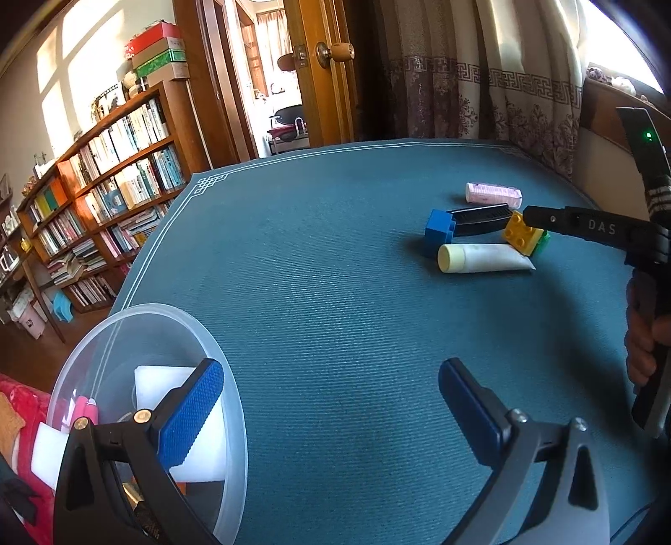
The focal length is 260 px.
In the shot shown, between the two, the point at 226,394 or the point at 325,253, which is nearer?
the point at 226,394

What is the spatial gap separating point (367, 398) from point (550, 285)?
19.7 cm

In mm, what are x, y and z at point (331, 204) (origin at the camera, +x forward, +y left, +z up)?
(301, -2, 99)

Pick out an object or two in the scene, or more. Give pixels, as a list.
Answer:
- clear container [235,419]

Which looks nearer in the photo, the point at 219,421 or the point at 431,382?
the point at 219,421

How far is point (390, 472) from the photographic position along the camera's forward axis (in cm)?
11.0

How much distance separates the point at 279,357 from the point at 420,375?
0.095m

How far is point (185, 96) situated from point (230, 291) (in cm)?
117.9

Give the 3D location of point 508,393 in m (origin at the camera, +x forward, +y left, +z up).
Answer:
(0.126, -0.115, -0.069)

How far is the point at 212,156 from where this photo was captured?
1.074 meters

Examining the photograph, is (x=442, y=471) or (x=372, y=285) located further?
(x=372, y=285)

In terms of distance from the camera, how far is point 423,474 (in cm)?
10.6

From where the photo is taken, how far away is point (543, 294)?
16.9cm

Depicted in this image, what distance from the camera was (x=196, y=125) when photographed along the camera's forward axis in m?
0.925

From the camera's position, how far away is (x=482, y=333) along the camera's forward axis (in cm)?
15.9

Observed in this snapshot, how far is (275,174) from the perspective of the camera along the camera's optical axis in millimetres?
398

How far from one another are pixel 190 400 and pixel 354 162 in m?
0.412

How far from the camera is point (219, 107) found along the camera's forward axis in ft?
2.994
